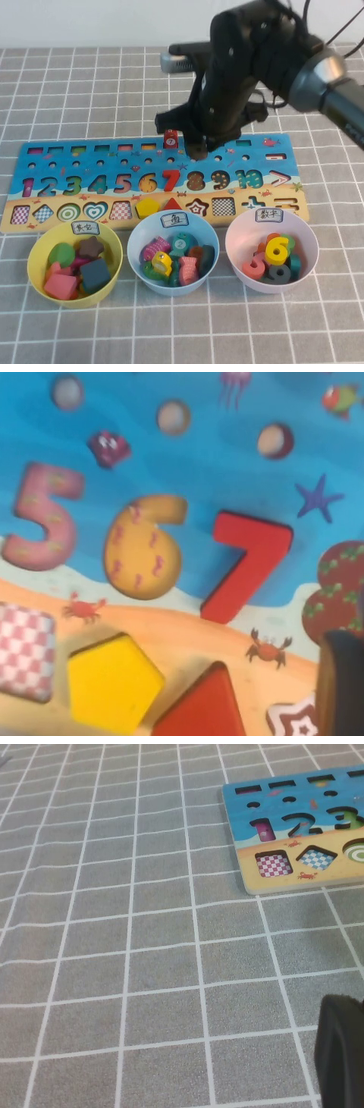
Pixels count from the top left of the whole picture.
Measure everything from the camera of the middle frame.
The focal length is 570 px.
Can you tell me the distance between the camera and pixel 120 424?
0.686ft

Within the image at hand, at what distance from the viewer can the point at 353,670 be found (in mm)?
95

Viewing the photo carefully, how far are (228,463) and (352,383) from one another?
49 mm

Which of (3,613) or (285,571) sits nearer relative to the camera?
(285,571)

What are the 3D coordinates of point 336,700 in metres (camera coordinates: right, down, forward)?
(0.028, 0.027, 0.105)

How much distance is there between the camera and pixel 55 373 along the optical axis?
0.695 feet

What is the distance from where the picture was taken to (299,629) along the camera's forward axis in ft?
0.673

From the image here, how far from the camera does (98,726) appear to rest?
0.214 m

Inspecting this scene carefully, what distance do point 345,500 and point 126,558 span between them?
0.082 metres

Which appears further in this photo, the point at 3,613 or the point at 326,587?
the point at 3,613

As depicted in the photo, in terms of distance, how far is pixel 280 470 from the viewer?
0.662ft

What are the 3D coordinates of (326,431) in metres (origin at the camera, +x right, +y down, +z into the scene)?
(0.050, -0.042, 0.198)

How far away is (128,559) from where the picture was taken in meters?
0.215

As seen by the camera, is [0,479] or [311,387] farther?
[0,479]

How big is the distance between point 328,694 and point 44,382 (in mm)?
155

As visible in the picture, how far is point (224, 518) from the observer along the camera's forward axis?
7.90 inches
